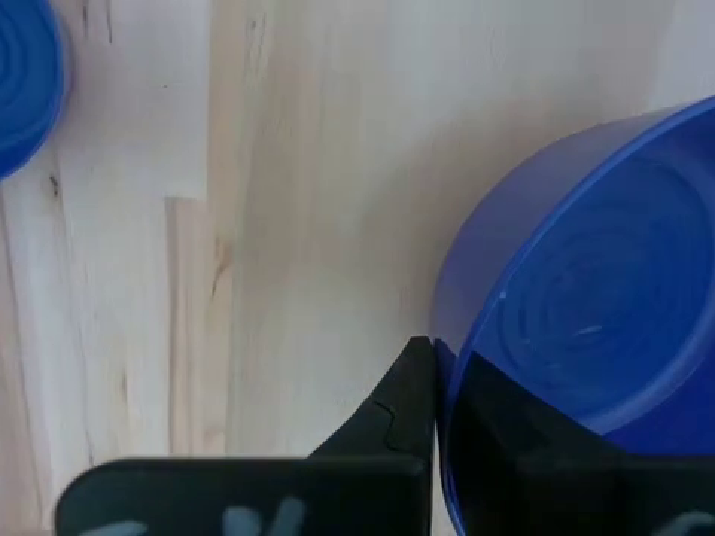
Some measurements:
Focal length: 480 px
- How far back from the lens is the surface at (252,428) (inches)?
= 12.2
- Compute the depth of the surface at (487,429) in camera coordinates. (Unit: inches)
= 2.6
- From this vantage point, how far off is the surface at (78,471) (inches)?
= 11.8
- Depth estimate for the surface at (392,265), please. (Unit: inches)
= 11.5
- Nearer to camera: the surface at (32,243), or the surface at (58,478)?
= surface at (32,243)
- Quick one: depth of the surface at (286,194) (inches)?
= 10.6
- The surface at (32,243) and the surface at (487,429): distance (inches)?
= 10.6
